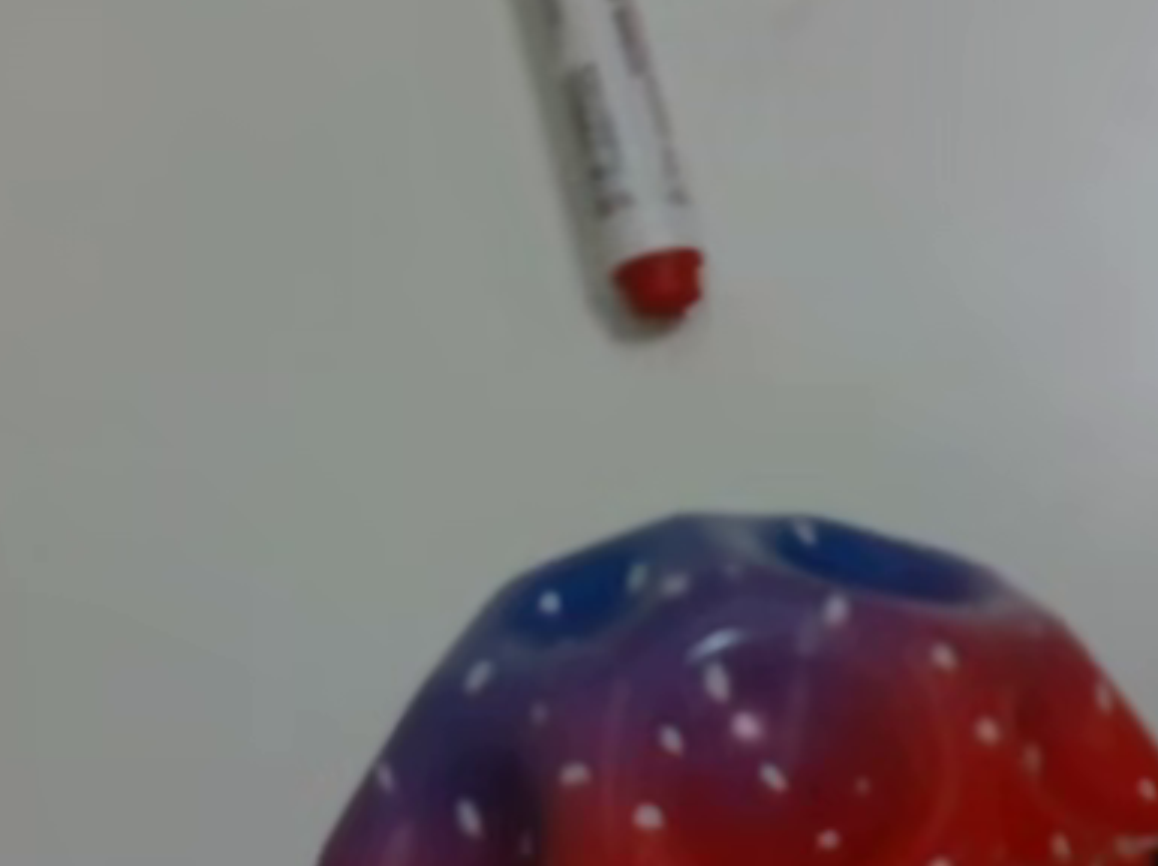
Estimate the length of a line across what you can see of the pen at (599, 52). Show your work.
True size ≈ 1.6 cm
Opposite edges: (553, 65), (646, 40)
Size in pixels = √((646 - 553)² + (65 - 40)²) = 96 px
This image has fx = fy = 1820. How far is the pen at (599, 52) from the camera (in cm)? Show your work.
Depth = focal length × true size / size in pixels = 1820 × 1.6 / 96 = 30.3 cm
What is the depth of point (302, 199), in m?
0.300
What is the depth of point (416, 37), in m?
0.305
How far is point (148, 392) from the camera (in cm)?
29.4
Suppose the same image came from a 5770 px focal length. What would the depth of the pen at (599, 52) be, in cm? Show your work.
Depth = focal length × true size / size in pixels = 5770 × 1.6 / 96 = 96.2 cm
